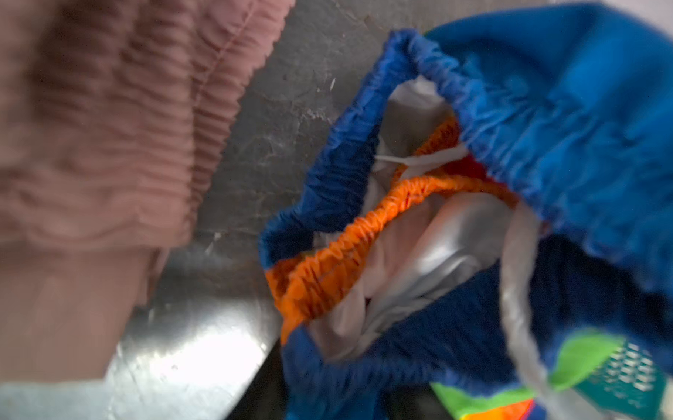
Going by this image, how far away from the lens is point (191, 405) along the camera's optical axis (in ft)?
0.35

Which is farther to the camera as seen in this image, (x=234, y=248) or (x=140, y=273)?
(x=234, y=248)

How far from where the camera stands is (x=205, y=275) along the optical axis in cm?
9.9

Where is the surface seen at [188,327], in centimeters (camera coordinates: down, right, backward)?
(4.3, -5.8, -9.9)

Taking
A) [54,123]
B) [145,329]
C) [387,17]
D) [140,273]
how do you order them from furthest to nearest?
[387,17]
[145,329]
[140,273]
[54,123]

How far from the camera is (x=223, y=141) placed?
0.07 metres

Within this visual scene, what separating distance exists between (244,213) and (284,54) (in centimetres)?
6.3

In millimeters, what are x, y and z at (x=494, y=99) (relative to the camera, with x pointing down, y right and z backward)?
(-24, 36, -56)

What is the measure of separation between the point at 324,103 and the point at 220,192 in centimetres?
5.8

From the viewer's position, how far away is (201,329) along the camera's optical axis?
0.10m

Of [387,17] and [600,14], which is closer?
[600,14]

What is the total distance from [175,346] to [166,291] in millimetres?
22

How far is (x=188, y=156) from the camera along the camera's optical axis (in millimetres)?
59

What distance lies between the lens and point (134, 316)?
0.292 ft

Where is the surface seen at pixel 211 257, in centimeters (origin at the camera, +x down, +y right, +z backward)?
(1.7, -4.9, -9.9)

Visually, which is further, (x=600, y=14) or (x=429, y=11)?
(x=429, y=11)

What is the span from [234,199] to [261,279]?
0.04 m

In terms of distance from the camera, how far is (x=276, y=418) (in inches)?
2.51

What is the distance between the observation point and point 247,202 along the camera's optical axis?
103mm

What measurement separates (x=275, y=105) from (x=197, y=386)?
0.372ft

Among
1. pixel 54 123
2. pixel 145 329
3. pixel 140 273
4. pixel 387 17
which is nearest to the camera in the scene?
pixel 54 123

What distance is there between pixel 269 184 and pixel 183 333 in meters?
0.06

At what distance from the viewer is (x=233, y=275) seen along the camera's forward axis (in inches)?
4.13
